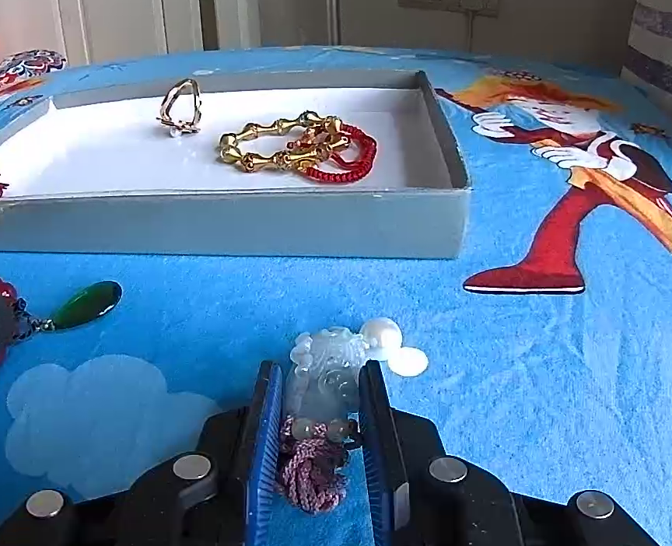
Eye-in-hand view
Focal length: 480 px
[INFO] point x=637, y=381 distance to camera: 14 cm
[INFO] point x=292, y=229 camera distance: 19 cm
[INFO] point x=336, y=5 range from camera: 71 cm
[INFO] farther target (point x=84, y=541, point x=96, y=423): Point x=96, y=423
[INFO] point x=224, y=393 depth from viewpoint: 14 cm
